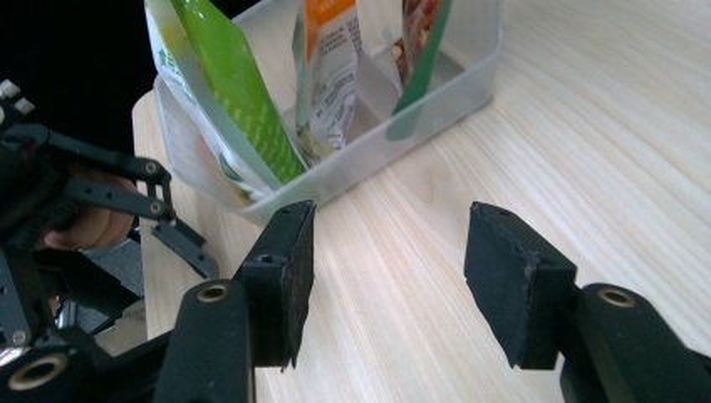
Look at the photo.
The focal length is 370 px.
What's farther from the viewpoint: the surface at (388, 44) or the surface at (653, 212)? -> The surface at (388, 44) sits farther back.
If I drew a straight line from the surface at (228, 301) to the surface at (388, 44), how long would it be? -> Looks like 33.9cm.
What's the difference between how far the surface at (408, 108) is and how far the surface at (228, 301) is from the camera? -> Something like 17.3cm.
